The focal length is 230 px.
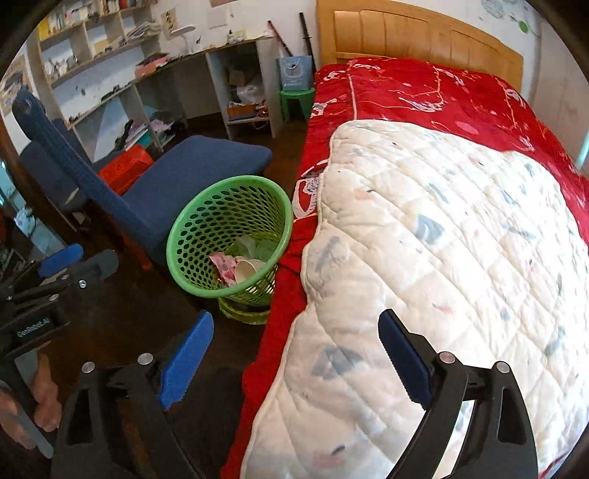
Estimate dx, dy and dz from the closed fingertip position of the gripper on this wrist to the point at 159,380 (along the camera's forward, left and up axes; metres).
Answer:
(-0.069, 0.049, -0.010)

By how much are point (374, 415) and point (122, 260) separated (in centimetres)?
136.5

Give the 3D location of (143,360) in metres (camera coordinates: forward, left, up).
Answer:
(0.065, 0.058, -0.042)

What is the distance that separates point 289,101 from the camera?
4.859 ft

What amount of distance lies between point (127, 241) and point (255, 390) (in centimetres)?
92.5

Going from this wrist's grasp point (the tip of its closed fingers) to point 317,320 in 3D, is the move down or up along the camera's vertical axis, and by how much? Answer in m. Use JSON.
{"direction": "down", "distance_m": 0.036}

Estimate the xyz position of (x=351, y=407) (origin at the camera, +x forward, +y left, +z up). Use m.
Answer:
(0.157, -0.049, -0.135)

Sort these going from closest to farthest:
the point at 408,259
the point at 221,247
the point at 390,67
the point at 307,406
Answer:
the point at 307,406 → the point at 408,259 → the point at 221,247 → the point at 390,67

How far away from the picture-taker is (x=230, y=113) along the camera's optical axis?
1.400m

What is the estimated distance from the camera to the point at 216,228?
0.555 metres

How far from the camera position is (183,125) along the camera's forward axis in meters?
1.877

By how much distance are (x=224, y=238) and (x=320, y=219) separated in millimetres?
341

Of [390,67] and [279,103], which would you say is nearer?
[390,67]

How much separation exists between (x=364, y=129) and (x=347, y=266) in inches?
14.86

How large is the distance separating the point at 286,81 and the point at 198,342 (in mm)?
1814

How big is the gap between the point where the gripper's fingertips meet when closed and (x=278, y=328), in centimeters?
16.6

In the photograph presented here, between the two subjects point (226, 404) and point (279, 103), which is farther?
point (279, 103)

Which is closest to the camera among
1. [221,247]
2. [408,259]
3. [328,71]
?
[408,259]

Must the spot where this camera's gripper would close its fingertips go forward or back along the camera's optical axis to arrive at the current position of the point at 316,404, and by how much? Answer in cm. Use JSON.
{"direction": "forward", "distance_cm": 4.6}

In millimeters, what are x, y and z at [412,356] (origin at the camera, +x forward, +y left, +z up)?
(72, -46, -41)

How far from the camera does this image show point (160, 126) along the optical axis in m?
1.598

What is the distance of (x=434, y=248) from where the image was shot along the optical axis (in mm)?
237

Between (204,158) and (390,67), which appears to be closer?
(204,158)

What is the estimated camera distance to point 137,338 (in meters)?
0.765

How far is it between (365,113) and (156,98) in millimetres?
2228

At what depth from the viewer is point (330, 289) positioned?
23.5cm

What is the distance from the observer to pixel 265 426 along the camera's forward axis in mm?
177
